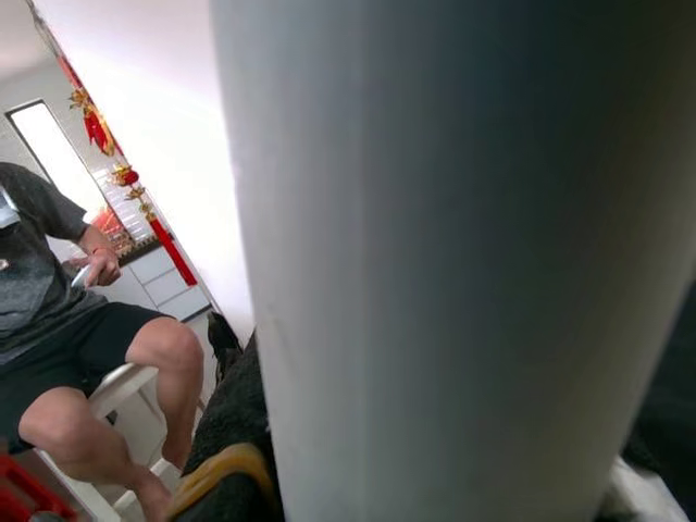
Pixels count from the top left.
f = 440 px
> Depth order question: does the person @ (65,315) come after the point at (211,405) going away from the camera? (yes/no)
yes
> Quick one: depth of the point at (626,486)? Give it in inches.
2.6 inches
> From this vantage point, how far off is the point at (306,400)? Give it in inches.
2.6 inches
